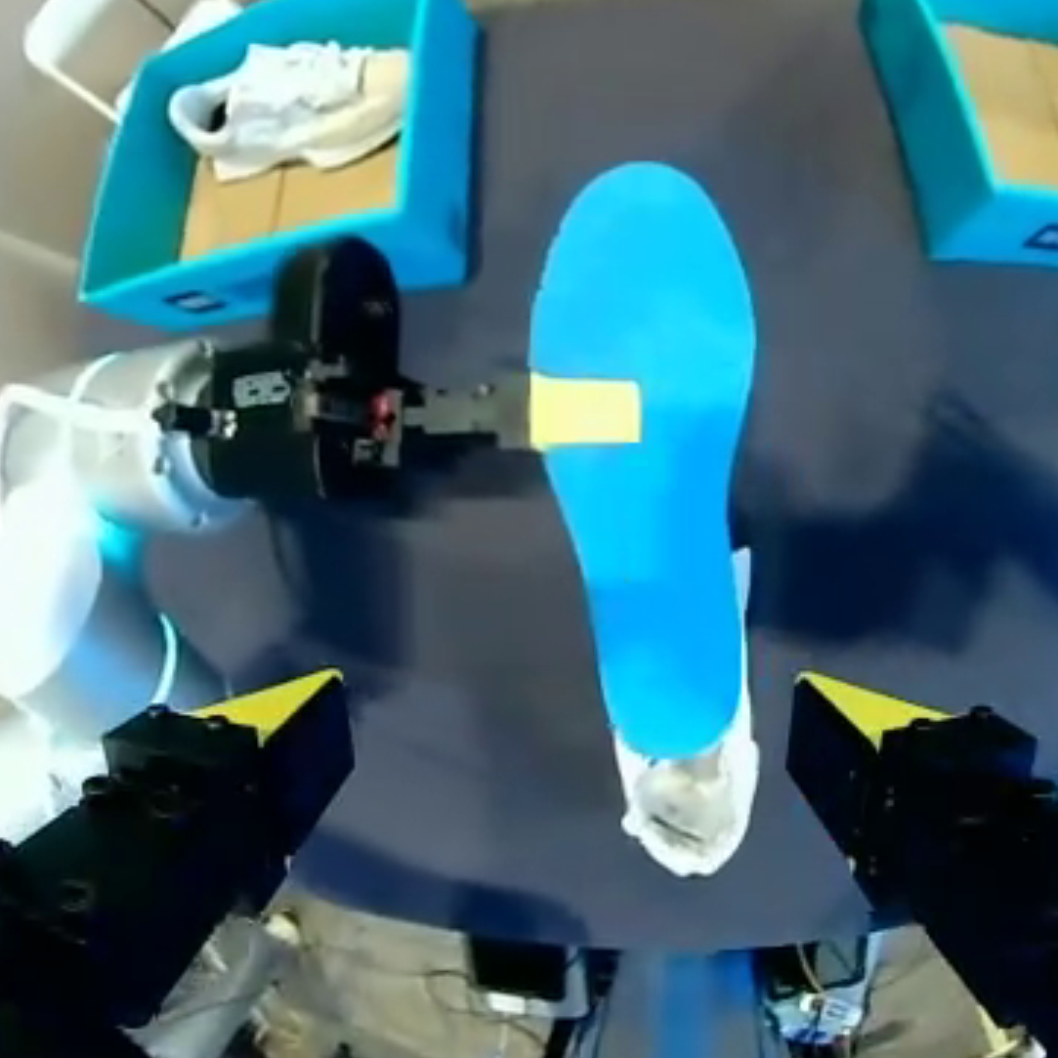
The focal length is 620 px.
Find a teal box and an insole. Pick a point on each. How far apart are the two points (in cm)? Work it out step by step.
Teal box: pixel (397, 1), depth ≈ 45.8 cm
Insole: pixel (643, 297), depth ≈ 23.4 cm
Difference across the image ≈ 42.8 cm
Depth difference = 45.8 - 23.4 = 22.4 cm
Total distance = sqrt(difference across the image^2 + depth difference^2) = sqrt(42.8^2 + 22.4^2) = 48.3 cm
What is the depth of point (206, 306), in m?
0.51
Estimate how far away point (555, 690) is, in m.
0.49
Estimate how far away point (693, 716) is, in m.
0.24
